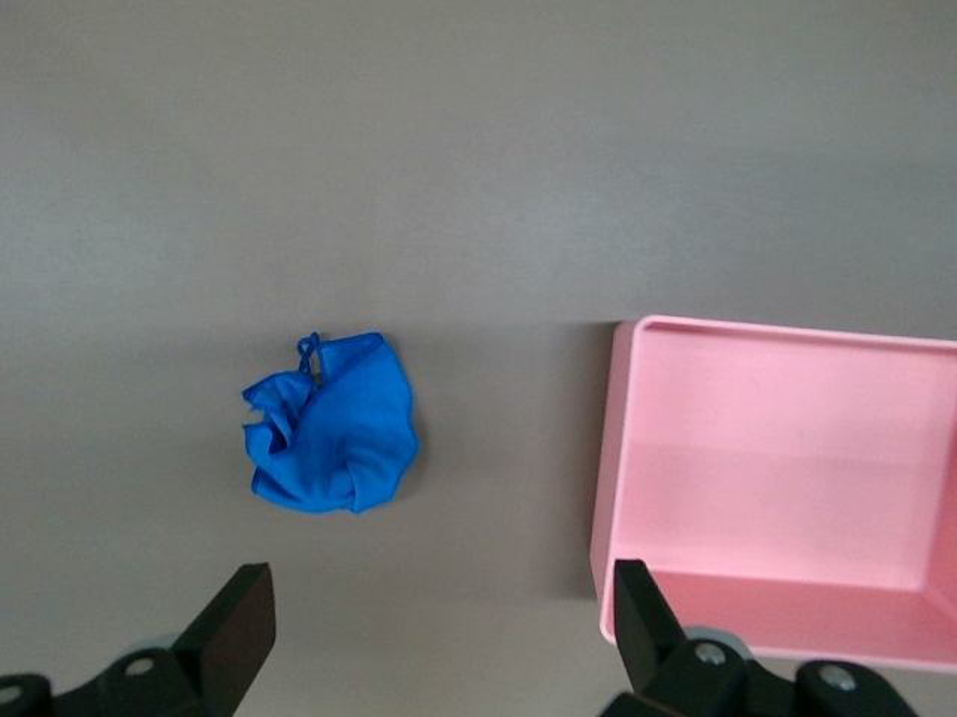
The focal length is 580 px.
### How far away from the fingertips is the pink bin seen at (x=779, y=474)? Roughly is fine.
About 0.44 meters.

